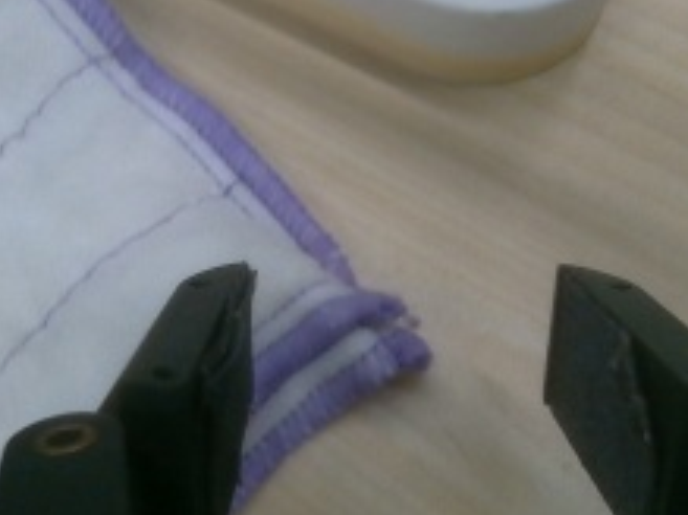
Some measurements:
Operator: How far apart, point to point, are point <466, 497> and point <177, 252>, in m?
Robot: 0.074m
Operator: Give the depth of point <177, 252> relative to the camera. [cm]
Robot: 13.8cm
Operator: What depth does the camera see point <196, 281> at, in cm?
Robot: 9.3cm
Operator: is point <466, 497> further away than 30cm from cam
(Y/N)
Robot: N
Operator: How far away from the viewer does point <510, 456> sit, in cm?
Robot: 13.2cm
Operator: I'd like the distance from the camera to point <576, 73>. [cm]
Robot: 16.2cm
